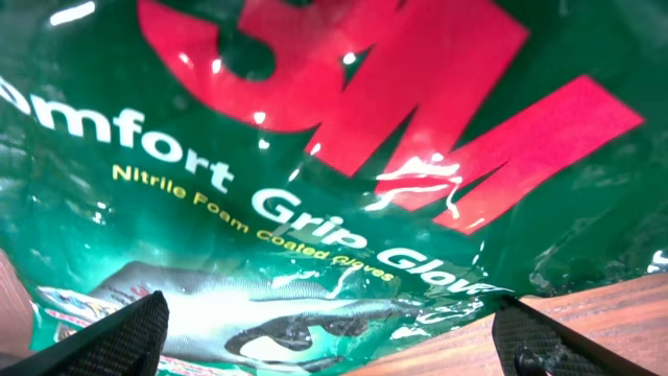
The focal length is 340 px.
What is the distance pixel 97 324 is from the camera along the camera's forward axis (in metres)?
0.07

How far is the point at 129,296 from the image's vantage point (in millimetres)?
117

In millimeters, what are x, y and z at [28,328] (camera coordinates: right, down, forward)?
(-216, 101, 240)

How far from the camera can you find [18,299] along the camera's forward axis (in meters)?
0.19

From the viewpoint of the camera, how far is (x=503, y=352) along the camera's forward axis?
0.294 ft

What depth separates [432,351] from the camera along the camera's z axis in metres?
0.15

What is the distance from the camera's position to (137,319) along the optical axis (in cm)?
8.0

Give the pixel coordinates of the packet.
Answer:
(313,156)

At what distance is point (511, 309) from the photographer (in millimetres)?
86

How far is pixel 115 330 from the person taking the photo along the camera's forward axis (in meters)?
0.07

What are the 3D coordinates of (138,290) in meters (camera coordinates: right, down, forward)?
(-0.066, 0.036, 0.115)
